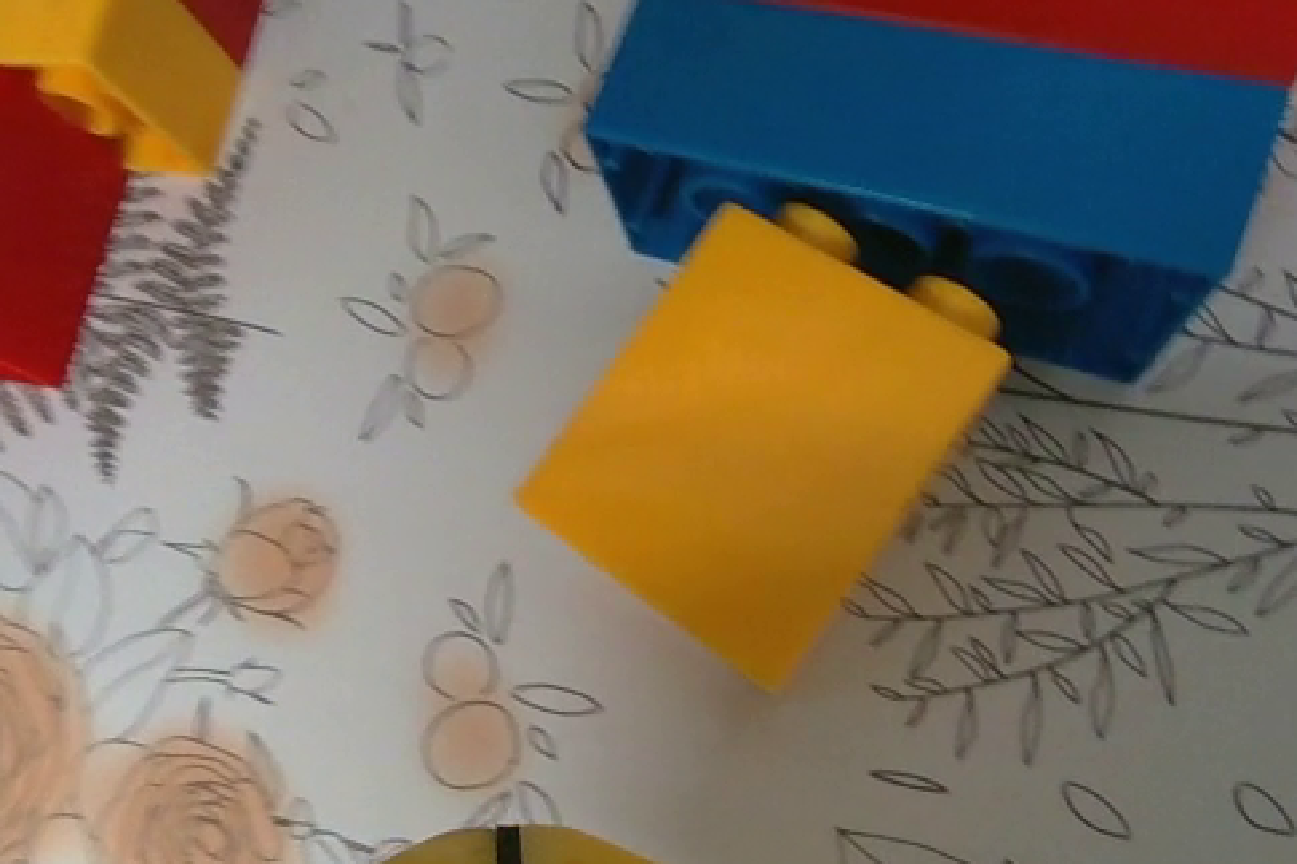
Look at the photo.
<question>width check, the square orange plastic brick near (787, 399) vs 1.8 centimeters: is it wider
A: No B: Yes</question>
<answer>B</answer>
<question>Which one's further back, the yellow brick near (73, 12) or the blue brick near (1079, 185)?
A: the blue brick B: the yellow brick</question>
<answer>B</answer>
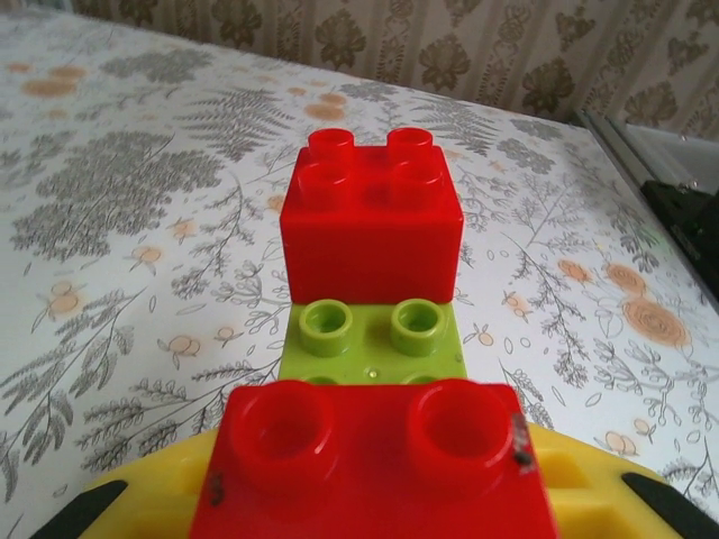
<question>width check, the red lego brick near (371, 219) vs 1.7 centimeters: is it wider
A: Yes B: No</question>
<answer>A</answer>
